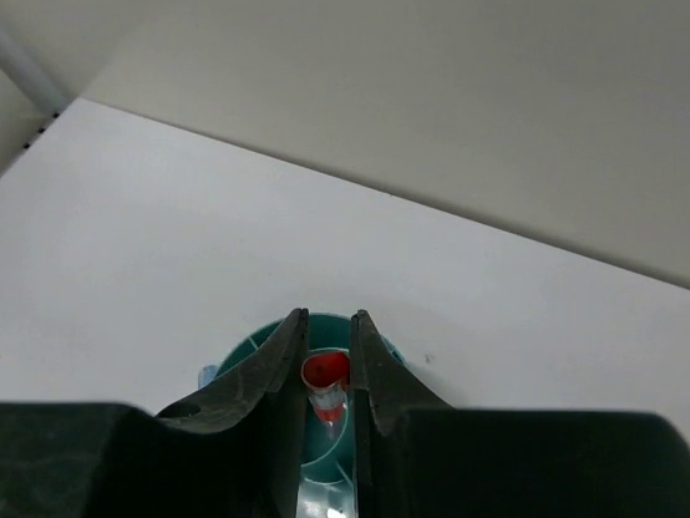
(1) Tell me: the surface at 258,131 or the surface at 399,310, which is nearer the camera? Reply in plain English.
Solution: The surface at 399,310 is nearer.
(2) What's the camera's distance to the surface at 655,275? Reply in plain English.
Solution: Estimated at 42.2 cm.
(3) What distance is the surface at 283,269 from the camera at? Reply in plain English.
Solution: The surface at 283,269 sits about 48.1 cm away.
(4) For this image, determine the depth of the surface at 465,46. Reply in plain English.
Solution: 31.4 cm or so.
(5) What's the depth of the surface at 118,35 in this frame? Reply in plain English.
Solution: Close to 49.4 cm.
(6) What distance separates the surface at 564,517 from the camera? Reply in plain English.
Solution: Roughly 3.0 cm.
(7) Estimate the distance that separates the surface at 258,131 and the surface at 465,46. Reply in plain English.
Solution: That's roughly 27.3 cm.
